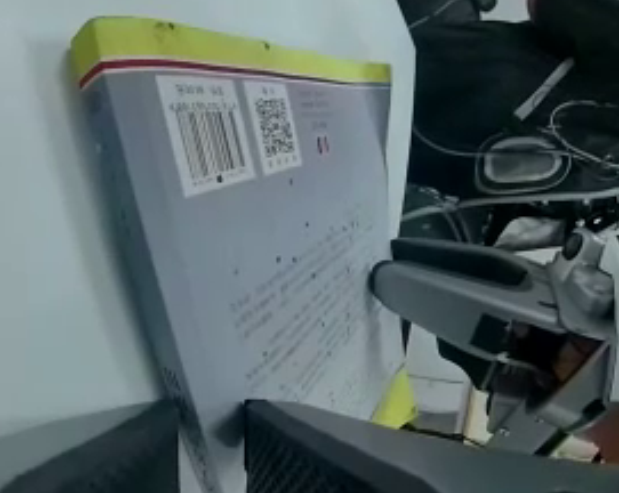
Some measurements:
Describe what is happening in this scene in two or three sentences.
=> A grey book with yellow-green edging lies on a white surface, with a barcode and a QR code on the side facing up. Dark gripper jaws reach in from the bottom of the view, and another grey and black robotic gripper touches the book from the right. Cables and dark items are cluttered in the background at the upper right.
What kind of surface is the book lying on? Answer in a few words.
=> A plain white surface
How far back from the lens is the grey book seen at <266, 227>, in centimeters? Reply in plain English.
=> I'd say 12.2 centimetres.
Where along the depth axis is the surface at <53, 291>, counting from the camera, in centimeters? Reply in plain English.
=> 6.9 centimetres from the camera.
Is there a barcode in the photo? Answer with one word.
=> Yes
